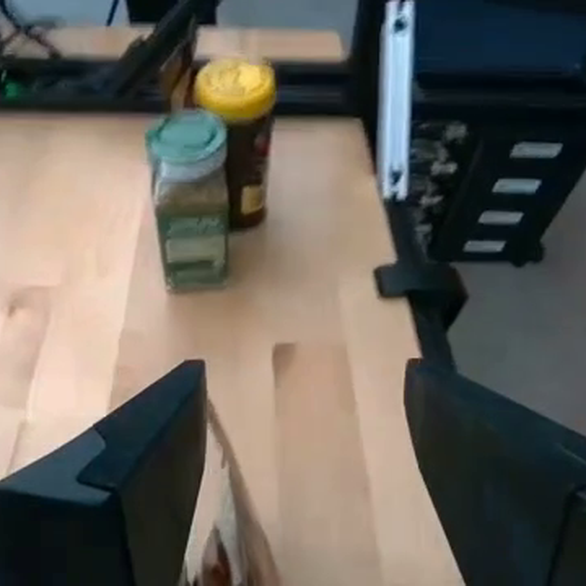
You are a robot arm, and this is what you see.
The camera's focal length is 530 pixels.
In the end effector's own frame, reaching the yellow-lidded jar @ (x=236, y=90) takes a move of 2 cm to the left, 6 cm up and 24 cm forward.
